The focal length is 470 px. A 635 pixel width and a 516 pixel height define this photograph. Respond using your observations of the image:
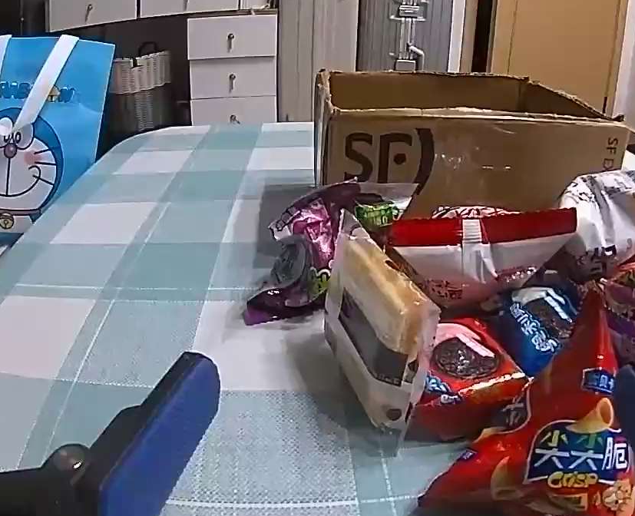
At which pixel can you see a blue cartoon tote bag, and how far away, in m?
(15,140), 0.484 m

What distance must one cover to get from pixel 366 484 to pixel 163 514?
8.2 centimetres

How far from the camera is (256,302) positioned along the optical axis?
0.27 metres

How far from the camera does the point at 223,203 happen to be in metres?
0.41

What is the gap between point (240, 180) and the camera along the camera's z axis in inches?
17.96

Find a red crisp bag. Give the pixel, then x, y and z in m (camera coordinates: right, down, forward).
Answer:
(553,478), at (0.069, 0.071, 0.122)

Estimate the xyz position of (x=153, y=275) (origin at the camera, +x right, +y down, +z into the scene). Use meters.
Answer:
(-0.112, 0.013, 0.309)

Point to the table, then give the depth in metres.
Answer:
(138,233), 0.361 metres

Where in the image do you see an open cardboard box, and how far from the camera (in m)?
(468, 140), 0.264 m

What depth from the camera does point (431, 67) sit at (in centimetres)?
164.0

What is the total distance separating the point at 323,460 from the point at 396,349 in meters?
0.06

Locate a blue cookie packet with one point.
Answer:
[537, 325]

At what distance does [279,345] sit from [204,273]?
0.09 meters

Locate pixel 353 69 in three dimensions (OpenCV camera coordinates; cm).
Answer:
(11.7, -70.0, 166.4)

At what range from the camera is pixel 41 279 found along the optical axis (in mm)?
302

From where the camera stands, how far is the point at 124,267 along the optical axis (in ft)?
1.04

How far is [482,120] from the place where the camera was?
25.9cm

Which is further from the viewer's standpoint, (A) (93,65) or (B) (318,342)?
(A) (93,65)

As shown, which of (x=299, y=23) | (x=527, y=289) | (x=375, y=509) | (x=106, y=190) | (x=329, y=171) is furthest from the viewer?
(x=299, y=23)

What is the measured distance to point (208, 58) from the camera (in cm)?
165.1

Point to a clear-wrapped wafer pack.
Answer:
[384, 325]

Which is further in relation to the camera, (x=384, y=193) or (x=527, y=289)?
(x=384, y=193)

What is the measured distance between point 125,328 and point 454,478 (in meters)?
0.20
